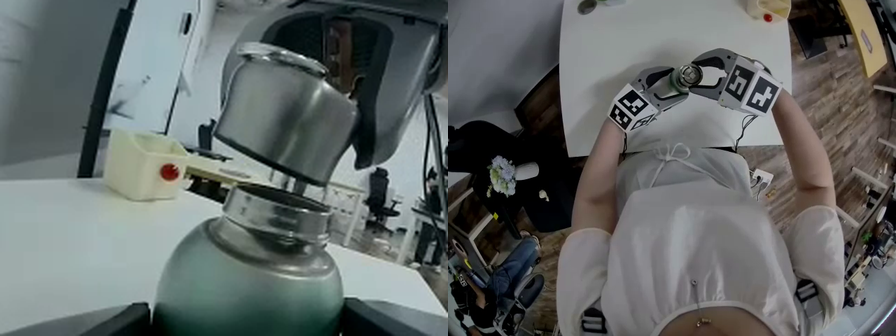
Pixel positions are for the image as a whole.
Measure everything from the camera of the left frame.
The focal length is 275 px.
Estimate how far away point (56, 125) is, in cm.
98.6
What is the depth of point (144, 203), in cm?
44.4
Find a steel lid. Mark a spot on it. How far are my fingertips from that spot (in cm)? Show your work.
Where the fingertips would meet: pixel (262, 290), depth ≈ 11.0 cm
Steel lid: pixel (287, 112), depth ≈ 8.3 cm
Ahead = object depth − fingertip depth = 8.3 − 11.0 = -2.7 cm
Right of the fingertips ≈ 0.5 cm
Down from the fingertips ≈ -6.9 cm
Total distance = √(ahead² + right² + down²) = √((-2.7)² + 0.5² + (-6.9)²) = 7.4 cm
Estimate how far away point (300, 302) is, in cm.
8.4
